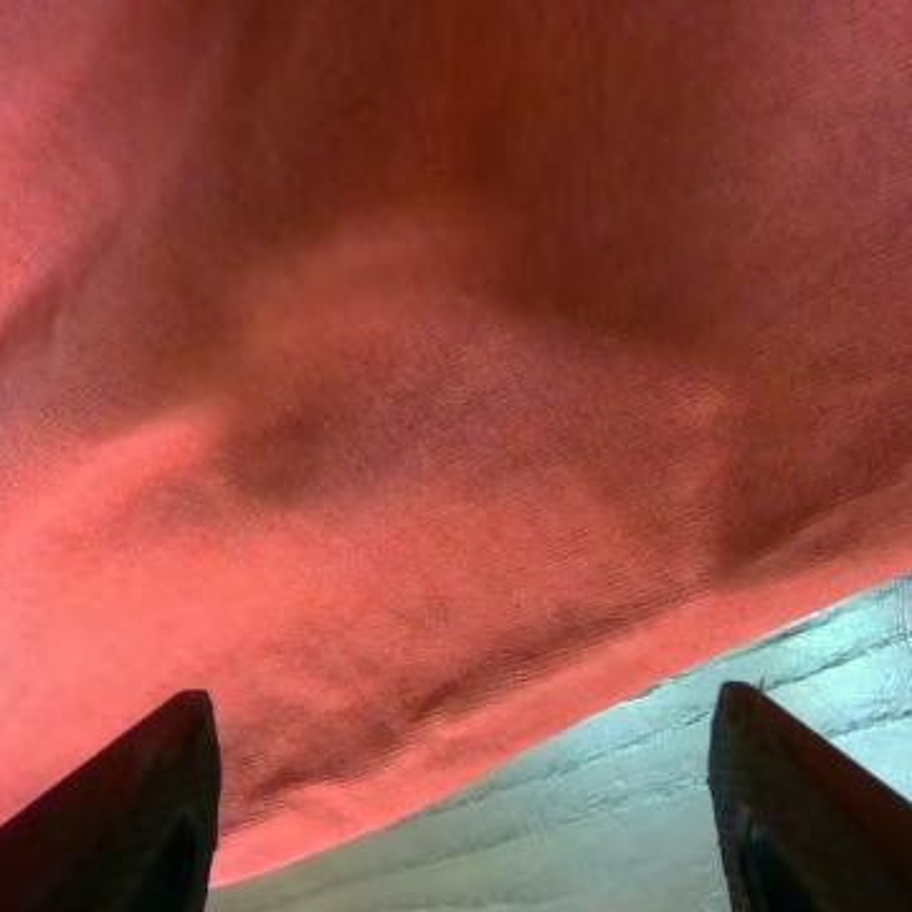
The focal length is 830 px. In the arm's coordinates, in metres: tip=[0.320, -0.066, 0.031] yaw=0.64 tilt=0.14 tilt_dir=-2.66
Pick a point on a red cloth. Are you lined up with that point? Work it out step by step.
Red cloth: pixel (350, 363)
Spot straight below the gripper: (493, 580)
Error right in the picture ~ -0.022 m
Error up in the picture ~ 0.034 m
Picture right, in the arm's axes = (cos(yaw), sin(yaw)) = (cos(0.64), sin(0.64)) = (0.802, 0.597)
Picture up, in the arm's axes = (-sin(yaw), cos(yaw)) = (-0.597, 0.802)
Move = error right * picture right + error up * picture up = -0.022 * (0.802, 0.597) + 0.034 * (-0.597, 0.802) = (-0.038, 0.014) m
Goal = tip + move = (0.320, -0.066) + (-0.038, 0.014) = (0.282, -0.052) m
Distance to move = sqrt((-0.038)**2 + 0.014**2) = 0.040 m
Lined up (within 0.02 m)? 0.040 >= 0.02, so no
